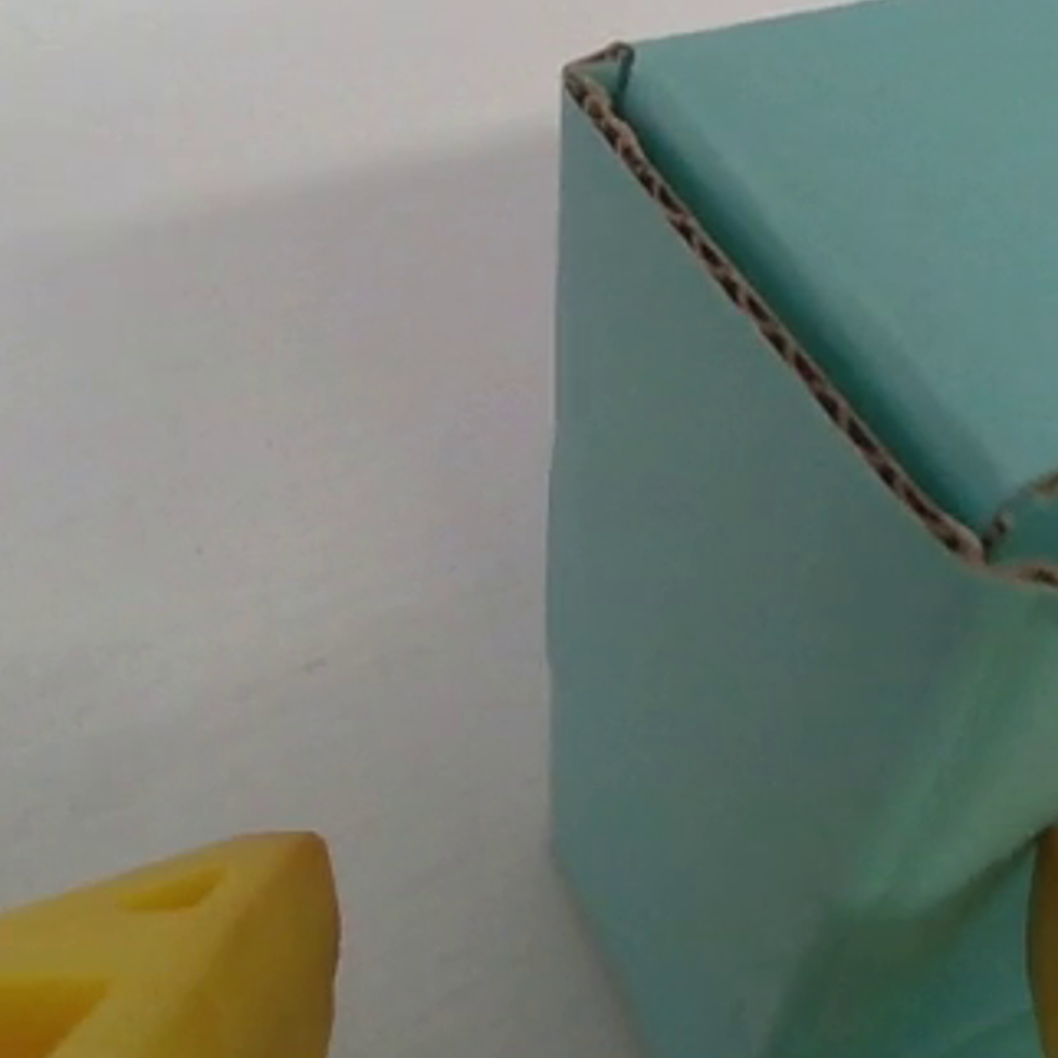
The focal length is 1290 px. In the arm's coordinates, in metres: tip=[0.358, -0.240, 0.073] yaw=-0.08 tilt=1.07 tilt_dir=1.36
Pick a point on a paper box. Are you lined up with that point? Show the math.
Paper box: at (1043, 340)
Going straight down, the gripper lands at: (545, 1026)
Error right in the image ~ 0.008 m
Error up in the image ~ 0.015 m
Image right, in the arm's axes = (cos(yaw), sin(yaw)) = (cos(-0.08), sin(-0.08)) = (0.997, -0.080)
Image up, in the arm's axes = (-sin(yaw), cos(yaw)) = (0.080, 0.997)
Move = error right * image right + error up * image up = 0.008 * (0.997, -0.080) + 0.015 * (0.080, 0.997) = (0.009, 0.014) m
Goal = tip + move = (0.358, -0.240) + (0.009, 0.014) = (0.367, -0.226) m
Distance to move = sqrt(0.009**2 + 0.014**2) = 0.017 m
Lined up (within 0.02 m)? 0.017 < 0.02, so yes
